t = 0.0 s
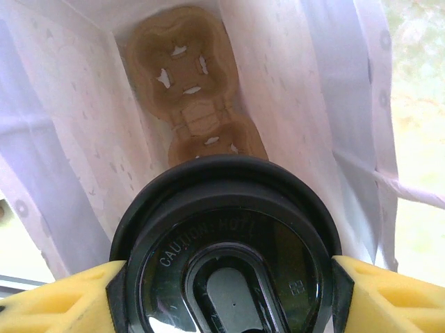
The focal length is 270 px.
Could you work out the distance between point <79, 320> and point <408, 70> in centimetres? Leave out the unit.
42.4

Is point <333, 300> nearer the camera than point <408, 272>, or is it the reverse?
point <333, 300>

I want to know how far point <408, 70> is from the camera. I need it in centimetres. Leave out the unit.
34.6

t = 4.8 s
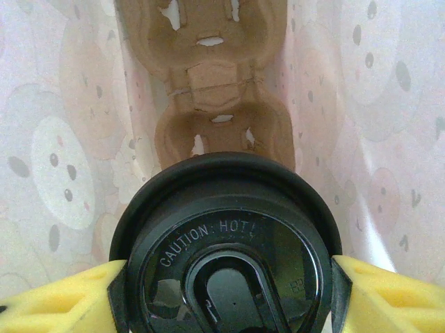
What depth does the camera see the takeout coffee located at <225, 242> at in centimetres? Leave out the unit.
8.1

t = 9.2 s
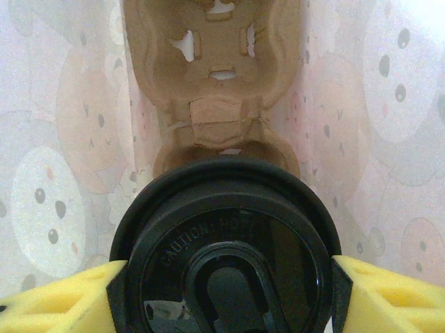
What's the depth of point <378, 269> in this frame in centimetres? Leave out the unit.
7.9

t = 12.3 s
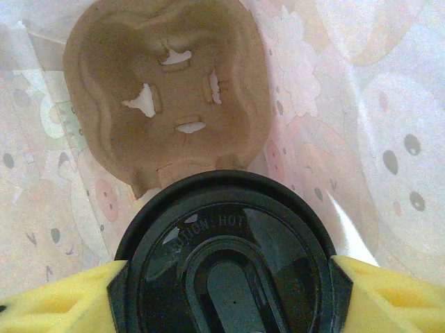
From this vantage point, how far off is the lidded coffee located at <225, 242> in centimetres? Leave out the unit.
8.5

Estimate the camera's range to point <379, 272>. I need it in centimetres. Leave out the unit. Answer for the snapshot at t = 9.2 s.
7.7

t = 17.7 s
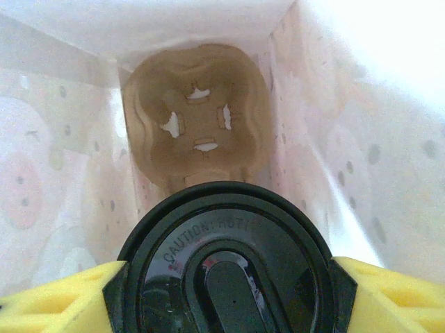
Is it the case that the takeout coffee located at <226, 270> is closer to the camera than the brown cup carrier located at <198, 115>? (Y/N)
Y.

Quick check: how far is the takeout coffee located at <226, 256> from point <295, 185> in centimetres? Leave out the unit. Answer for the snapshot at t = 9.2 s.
3.4

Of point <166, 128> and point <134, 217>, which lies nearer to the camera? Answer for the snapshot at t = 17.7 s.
point <134, 217>

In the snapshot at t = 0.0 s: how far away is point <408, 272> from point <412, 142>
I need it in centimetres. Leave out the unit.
19.6

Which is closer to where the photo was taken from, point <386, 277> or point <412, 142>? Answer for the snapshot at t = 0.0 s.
point <386, 277>

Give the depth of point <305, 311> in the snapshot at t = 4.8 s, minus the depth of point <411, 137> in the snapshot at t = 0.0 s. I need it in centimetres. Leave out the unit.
-27.6

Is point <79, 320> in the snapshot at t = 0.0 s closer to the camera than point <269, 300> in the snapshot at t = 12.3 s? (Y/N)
Y.

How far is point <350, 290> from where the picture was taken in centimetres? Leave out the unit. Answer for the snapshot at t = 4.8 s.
7.0

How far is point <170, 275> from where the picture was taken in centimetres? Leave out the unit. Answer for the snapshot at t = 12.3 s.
8.4

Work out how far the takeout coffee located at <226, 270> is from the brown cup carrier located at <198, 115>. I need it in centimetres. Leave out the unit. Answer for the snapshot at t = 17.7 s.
18.2

